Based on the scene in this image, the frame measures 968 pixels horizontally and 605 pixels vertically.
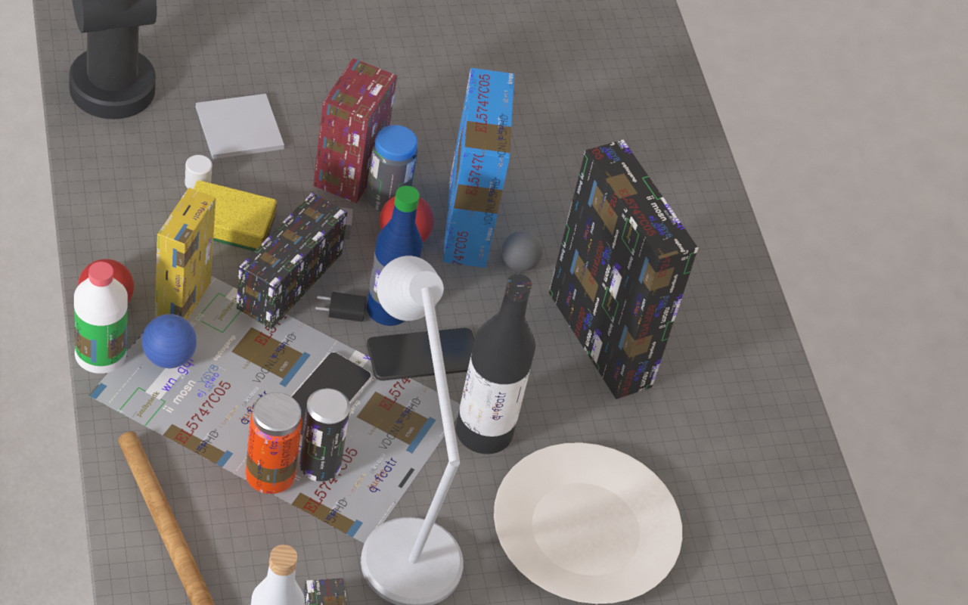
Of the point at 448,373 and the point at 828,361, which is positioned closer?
the point at 448,373

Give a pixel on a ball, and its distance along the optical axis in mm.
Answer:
(169,341), 2714 mm

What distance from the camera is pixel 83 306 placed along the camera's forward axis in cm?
265.6

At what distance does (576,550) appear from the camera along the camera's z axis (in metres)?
2.670

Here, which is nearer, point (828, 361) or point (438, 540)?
point (438, 540)

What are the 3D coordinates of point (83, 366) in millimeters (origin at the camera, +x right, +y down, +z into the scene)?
(-517, 82, 2744)

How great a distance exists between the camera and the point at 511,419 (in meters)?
2.708

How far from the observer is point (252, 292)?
2798 millimetres

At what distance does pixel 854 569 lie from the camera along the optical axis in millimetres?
2716

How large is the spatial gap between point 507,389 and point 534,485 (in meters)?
0.149

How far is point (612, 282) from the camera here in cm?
274.9

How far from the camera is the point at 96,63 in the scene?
9.782 feet

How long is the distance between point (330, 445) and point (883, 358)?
5.548 ft

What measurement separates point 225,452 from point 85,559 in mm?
904

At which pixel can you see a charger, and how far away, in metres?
[345,306], 2.845 metres

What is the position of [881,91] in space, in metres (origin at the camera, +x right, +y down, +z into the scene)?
(0.840, -0.447, 4.493)

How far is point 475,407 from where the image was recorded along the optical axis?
268.6 centimetres

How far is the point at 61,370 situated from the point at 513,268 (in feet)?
3.723

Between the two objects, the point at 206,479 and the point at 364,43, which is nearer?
the point at 206,479
